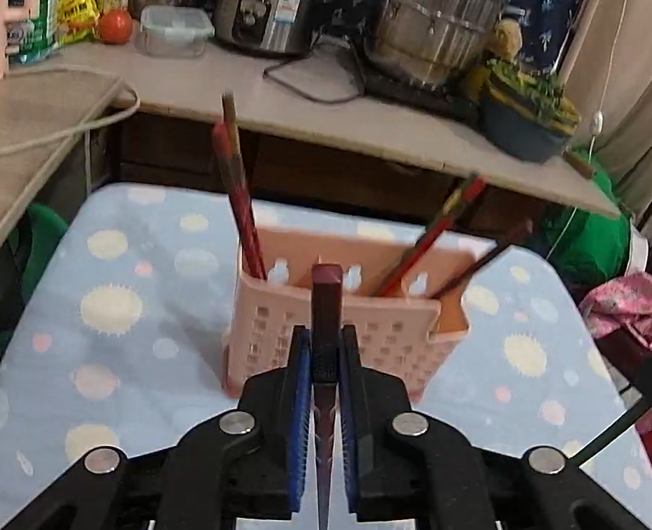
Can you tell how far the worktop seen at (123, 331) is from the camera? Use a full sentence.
Along the camera's viewing axis, the worktop seen at (123, 331) is 37.4 centimeters out.
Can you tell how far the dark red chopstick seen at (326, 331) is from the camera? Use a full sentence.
Along the camera's viewing axis, the dark red chopstick seen at (326, 331) is 11.0 centimeters out.
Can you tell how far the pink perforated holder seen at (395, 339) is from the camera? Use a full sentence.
Along the camera's viewing axis, the pink perforated holder seen at (395, 339) is 31.6 centimeters out.
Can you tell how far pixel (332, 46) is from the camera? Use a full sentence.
Along the camera's viewing axis, pixel (332, 46) is 111.9 centimeters out.
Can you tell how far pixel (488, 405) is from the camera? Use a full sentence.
Along the camera's viewing axis, pixel (488, 405) is 41.5 centimeters out.
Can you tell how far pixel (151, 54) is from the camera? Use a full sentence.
Along the camera's viewing axis, pixel (151, 54) is 75.9 centimeters out.
